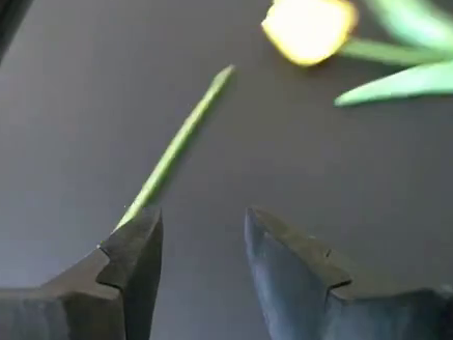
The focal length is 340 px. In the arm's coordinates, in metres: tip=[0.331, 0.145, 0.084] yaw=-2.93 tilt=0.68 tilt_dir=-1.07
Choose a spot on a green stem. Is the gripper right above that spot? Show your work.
Green stem: pixel (365, 49)
Spot straight below the gripper: (230, 241)
Offset right in the picture ≈ 0.086 m
Offset up in the picture ≈ 0.111 m
Picture right, in the arm's axes = (cos(yaw), sin(yaw)) = (cos(-2.93), sin(-2.93)) = (-0.978, -0.210)
Picture up, in the arm's axes = (-sin(yaw), cos(yaw)) = (0.210, -0.978)
Move = offset right × picture right + offset up × picture up = 0.086 × (-0.978, -0.210) + 0.111 × (0.210, -0.978) = (-0.061, -0.127) m
Goal = tip + move = (0.331, 0.145) + (-0.061, -0.127) = (0.270, 0.018) m
Length of the move = √((-0.061)² + (-0.127)²) = 0.141 m
Lined up (within 0.02 m)? 0.141 ≥ 0.02, so no
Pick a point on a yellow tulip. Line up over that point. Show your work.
Yellow tulip: pixel (310, 22)
Spot straight below the gripper: (230, 241)
Offset right in the picture ≈ 0.053 m
Offset up in the picture ≈ 0.118 m
Picture right, in the arm's axes = (cos(yaw), sin(yaw)) = (cos(-2.93), sin(-2.93)) = (-0.978, -0.210)
Picture up, in the arm's axes = (-sin(yaw), cos(yaw)) = (0.210, -0.978)
Move = offset right × picture right + offset up × picture up = 0.053 × (-0.978, -0.210) + 0.118 × (0.210, -0.978) = (-0.027, -0.127) m
Goal = tip + move = (0.331, 0.145) + (-0.027, -0.127) = (0.304, 0.018) m
Length of the move = √((-0.027)² + (-0.127)²) = 0.130 m
Lined up already (within 0.02 m)? 0.130 ≥ 0.02, so no
